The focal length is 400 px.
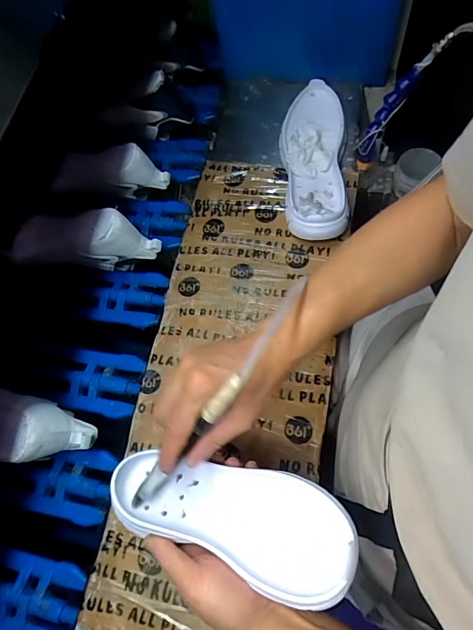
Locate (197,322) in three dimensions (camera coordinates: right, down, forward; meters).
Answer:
(-0.056, 0.010, 0.561)

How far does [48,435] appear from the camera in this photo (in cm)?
48.1

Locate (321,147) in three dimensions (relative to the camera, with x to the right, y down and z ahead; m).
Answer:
(0.132, -0.260, 0.614)

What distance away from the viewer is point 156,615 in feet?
1.442

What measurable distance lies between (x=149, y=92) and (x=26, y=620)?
2.594 feet

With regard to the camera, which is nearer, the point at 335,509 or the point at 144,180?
the point at 335,509

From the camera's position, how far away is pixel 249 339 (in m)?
0.365

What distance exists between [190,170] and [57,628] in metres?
0.705

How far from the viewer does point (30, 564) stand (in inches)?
20.39

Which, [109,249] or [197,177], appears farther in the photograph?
[197,177]

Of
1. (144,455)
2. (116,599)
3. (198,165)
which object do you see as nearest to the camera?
(144,455)

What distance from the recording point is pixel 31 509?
54.5 cm

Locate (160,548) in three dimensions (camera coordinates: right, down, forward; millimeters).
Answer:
(-66, 203, 345)

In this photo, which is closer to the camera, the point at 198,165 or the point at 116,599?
the point at 116,599

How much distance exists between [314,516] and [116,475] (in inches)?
7.46

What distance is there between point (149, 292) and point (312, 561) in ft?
1.481

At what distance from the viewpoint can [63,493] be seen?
1.759 ft

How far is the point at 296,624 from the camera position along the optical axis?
31.8cm

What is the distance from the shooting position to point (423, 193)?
1.209ft

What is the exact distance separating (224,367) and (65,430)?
0.956ft

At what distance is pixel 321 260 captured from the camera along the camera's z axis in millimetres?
571

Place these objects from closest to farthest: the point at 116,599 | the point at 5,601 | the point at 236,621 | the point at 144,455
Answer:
the point at 236,621
the point at 144,455
the point at 116,599
the point at 5,601

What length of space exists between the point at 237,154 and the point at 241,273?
0.751 ft
